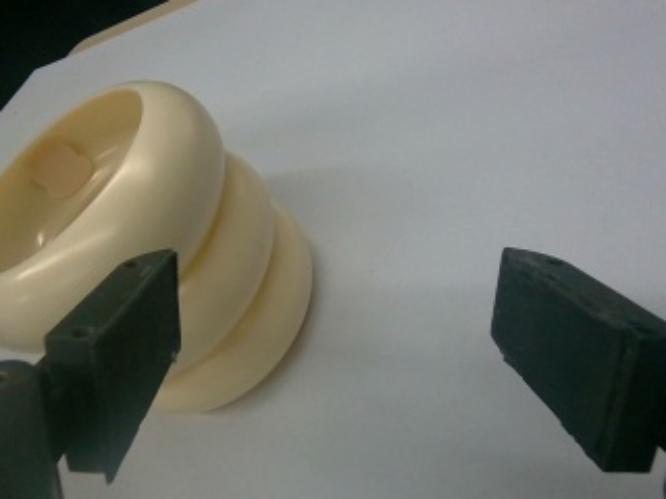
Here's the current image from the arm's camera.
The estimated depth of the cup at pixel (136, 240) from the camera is 116 mm.
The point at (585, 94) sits 194 mm from the camera.
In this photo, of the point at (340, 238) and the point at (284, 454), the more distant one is the point at (340, 238).
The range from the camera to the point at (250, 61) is 341 mm.
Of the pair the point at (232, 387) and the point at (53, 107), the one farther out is the point at (53, 107).
